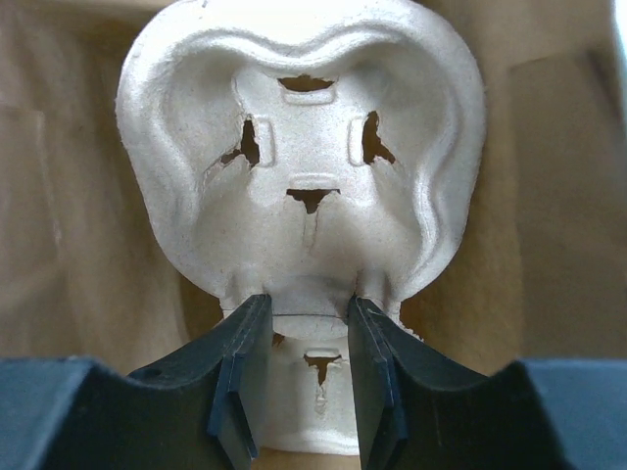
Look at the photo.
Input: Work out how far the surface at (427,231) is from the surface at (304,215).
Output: 2.0 in
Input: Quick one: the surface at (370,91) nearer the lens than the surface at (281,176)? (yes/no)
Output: Yes
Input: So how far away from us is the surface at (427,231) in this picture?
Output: 5.1 in
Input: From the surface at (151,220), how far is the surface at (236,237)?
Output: 1.3 in
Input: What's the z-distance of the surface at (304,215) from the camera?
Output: 6.2 in
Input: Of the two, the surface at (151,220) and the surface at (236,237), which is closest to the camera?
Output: The surface at (151,220)
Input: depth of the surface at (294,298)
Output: 5.7 in
